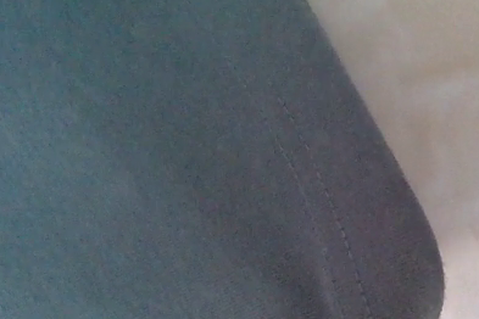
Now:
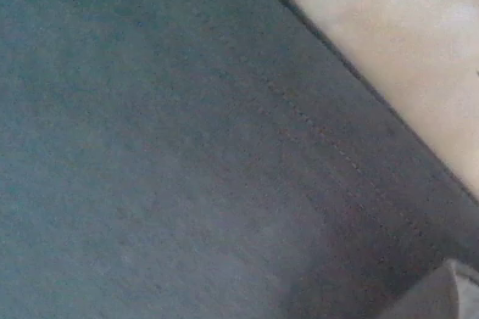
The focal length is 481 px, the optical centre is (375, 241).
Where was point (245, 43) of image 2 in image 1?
out of view
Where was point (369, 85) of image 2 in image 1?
out of view
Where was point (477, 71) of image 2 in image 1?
out of view
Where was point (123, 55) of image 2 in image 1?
out of view
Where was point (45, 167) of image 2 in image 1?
out of view
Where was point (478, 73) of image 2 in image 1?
out of view
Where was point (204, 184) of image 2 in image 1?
out of view
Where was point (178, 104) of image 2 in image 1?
out of view
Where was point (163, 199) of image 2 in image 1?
out of view
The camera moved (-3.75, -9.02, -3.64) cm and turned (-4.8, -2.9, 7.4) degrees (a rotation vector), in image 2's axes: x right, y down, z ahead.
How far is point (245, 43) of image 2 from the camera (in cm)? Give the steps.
In image 1: out of view, so can't triangulate
Estimated depth ≈ 11.3 cm
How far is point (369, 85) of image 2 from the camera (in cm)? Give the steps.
In image 1: out of view, so can't triangulate
Estimated depth ≈ 11.5 cm
